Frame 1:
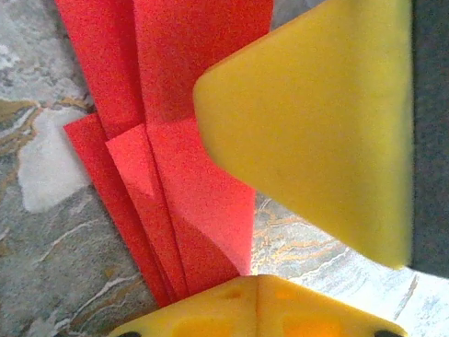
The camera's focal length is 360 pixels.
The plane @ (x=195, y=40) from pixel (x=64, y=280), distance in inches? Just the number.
2.2

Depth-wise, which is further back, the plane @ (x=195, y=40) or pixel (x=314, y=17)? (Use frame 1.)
plane @ (x=195, y=40)

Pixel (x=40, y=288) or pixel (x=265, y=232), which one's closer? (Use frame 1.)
pixel (x=40, y=288)

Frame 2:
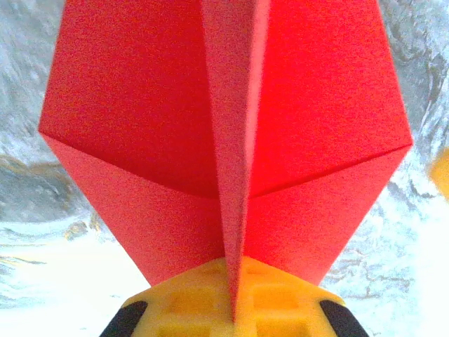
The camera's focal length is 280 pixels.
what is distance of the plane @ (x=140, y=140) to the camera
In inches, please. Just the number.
2.7

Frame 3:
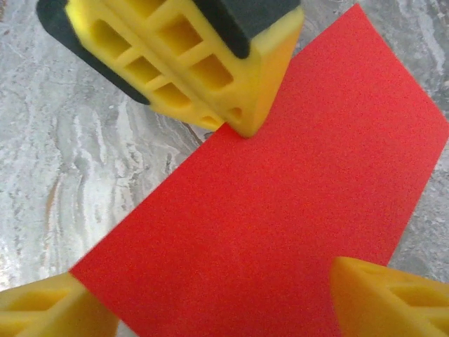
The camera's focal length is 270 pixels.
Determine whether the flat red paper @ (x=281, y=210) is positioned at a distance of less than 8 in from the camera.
yes

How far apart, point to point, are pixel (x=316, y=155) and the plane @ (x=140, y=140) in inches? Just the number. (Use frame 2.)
1.7

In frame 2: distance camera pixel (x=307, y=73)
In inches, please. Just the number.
2.5

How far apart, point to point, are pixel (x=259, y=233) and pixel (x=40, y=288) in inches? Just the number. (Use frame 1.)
2.1

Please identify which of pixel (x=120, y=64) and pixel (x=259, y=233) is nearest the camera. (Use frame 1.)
pixel (x=120, y=64)

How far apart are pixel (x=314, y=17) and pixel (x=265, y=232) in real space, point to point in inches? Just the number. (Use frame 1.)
2.8

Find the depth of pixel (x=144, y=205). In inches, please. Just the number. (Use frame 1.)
3.0

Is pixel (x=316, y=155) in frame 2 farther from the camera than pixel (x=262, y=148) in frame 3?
no

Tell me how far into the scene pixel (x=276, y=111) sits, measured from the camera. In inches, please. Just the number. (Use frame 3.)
4.0

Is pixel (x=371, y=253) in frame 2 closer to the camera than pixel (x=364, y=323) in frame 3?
no

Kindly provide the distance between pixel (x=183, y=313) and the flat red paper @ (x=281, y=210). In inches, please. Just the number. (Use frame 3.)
1.8

